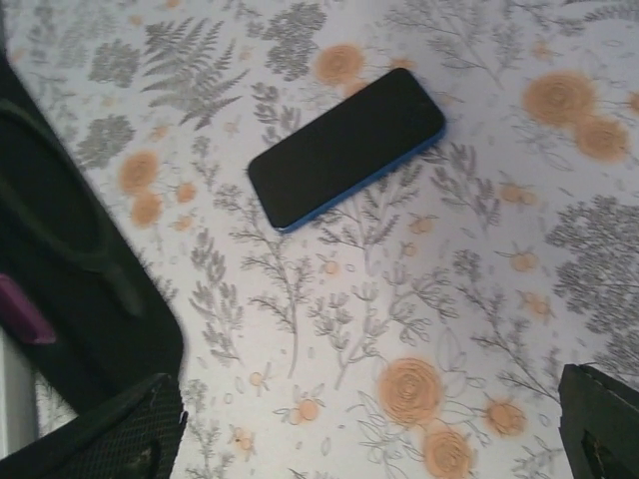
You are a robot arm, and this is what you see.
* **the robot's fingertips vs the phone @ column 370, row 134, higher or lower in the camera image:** lower
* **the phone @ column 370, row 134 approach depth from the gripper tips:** 24.4cm
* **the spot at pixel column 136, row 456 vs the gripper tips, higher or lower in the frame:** lower
